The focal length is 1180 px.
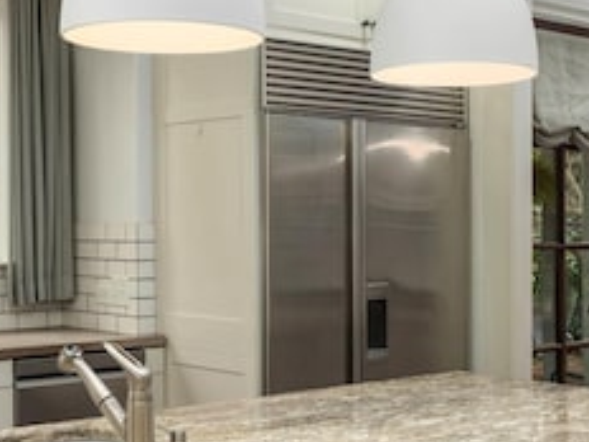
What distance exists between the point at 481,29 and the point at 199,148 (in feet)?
7.42

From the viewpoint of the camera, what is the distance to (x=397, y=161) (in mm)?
5189

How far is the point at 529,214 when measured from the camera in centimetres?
559

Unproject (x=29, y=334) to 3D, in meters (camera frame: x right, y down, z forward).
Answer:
(-1.18, 0.50, 5.22)

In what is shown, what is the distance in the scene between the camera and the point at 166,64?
510 centimetres

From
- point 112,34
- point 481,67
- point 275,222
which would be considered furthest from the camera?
point 275,222

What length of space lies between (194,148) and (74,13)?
267 centimetres

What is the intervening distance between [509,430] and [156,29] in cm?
133

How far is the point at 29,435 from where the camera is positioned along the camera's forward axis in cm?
290

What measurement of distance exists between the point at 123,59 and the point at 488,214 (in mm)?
1833

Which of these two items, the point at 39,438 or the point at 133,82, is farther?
the point at 133,82

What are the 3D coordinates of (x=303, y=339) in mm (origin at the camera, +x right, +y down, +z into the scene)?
(34, 477, 4772)

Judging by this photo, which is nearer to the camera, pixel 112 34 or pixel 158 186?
pixel 112 34

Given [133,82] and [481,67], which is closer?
[481,67]

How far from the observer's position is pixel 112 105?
5241 millimetres

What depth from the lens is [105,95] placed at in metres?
5.29

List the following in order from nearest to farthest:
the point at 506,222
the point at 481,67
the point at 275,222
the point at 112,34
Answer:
the point at 112,34 → the point at 481,67 → the point at 275,222 → the point at 506,222

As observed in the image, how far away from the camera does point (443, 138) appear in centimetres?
541

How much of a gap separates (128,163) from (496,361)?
1952 millimetres

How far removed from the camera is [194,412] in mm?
3255

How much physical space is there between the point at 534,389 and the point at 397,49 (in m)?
1.39

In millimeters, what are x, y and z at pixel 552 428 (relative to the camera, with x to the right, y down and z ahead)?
(657, 529, 3045)

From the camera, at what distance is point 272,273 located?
184 inches
